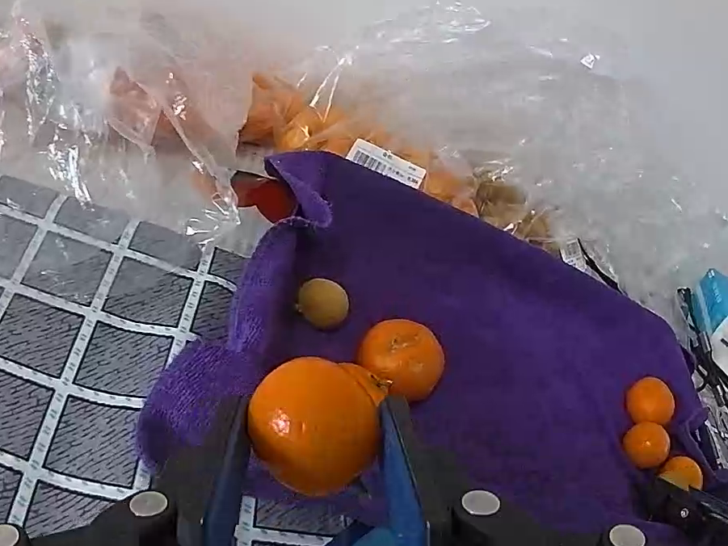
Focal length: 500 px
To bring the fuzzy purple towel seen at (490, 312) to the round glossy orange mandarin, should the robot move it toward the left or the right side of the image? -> left
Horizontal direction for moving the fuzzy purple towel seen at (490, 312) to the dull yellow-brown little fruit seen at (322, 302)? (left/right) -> left
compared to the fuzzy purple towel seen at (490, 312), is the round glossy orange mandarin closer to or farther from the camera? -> closer
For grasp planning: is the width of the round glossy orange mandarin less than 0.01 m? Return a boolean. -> false
